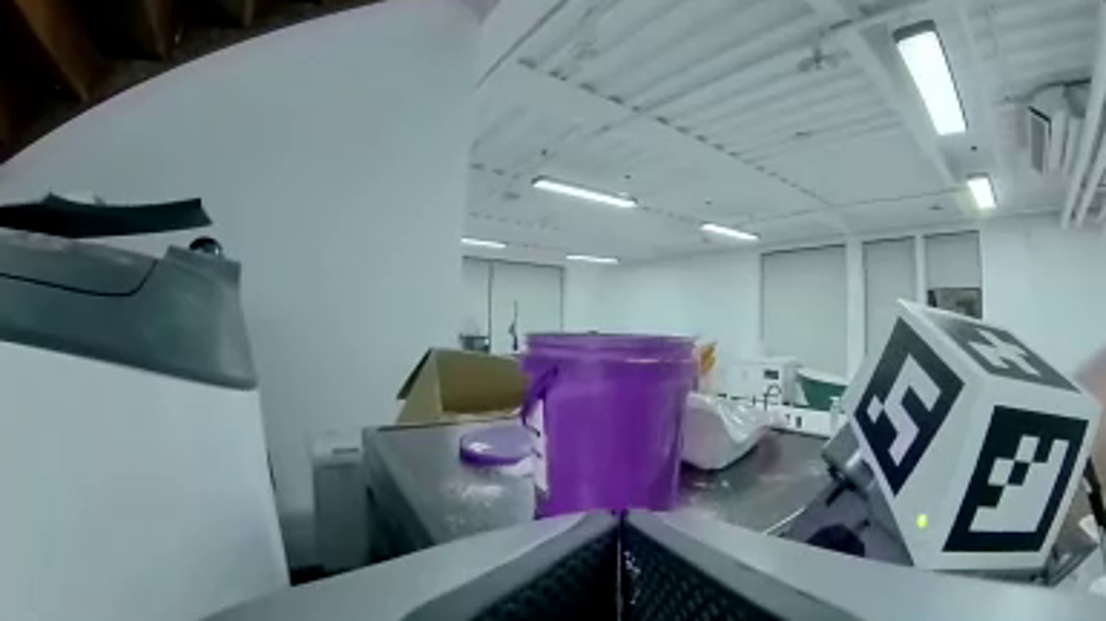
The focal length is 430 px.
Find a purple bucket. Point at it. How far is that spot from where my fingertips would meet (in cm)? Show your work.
Where the fingertips would meet: at (641, 491), depth ≈ 11.0 cm
Purple bucket: at (616, 415), depth ≈ 33.9 cm
Ahead = object depth − fingertip depth = 33.9 − 11.0 = 22.9 cm
Right of the fingertips ≈ -0.5 cm
Down from the fingertips ≈ 4.6 cm
Distance = √(ahead² + right² + down²) = √(22.9² + (-0.5)² + 4.6²) = 23.4 cm
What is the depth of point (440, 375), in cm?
113.5
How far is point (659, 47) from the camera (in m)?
2.323
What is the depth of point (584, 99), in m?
2.872
